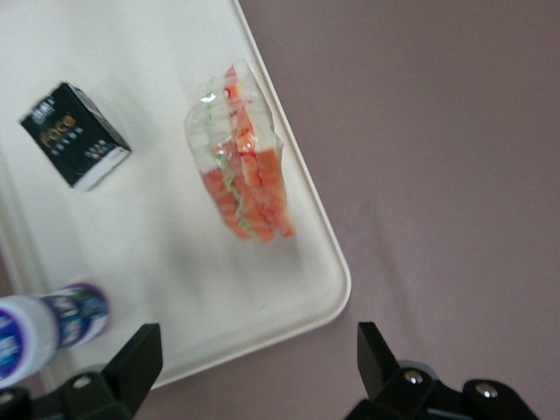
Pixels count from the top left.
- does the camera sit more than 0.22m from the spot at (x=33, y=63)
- yes
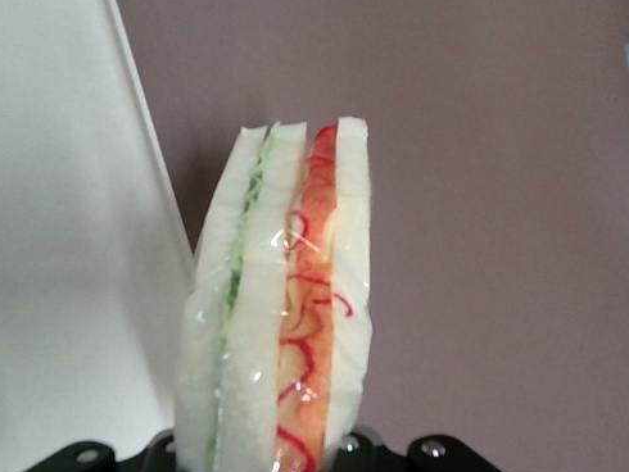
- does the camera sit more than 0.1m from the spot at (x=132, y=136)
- yes
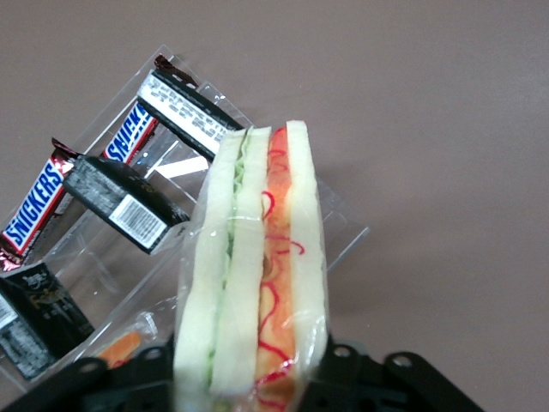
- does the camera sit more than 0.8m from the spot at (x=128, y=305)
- no
